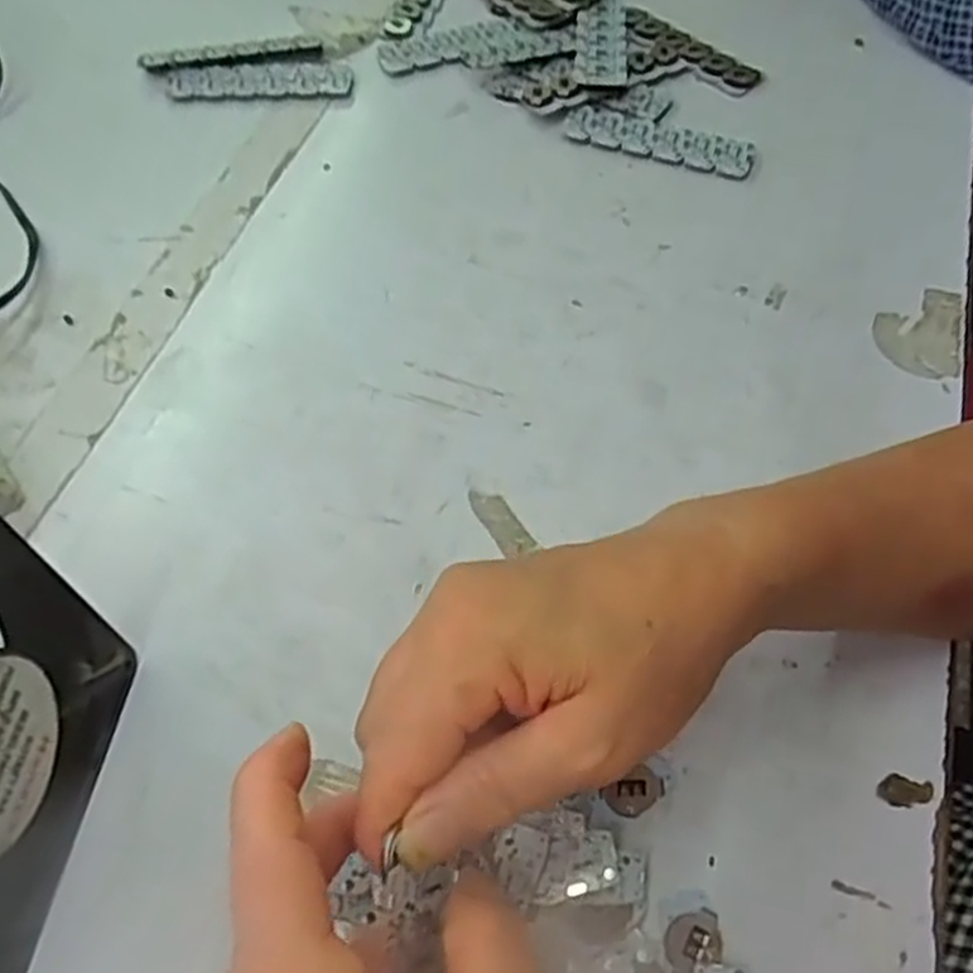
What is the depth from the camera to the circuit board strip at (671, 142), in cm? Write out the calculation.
Edge pixels: (566, 117), (753, 166)
Real size across the view: about 11.1 cm
Size in the image = sqrt((753 - 566)^2 + (166 - 117)^2) = 193 px
Focal length: about 890 px
Depth = focal length * real size / size in the image = 890 * 11.1 / 193 = 51.2 cm
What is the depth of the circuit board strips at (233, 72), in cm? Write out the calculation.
Edge pixels: (143, 69), (351, 66)
Real size across the view: about 12.6 cm
Size in the image = sqrt((351 - 143)^2 + (69 - 66)^2) = 208 px
Depth = focal length * real size / size in the image = 890 * 12.6 / 208 = 53.9 cm
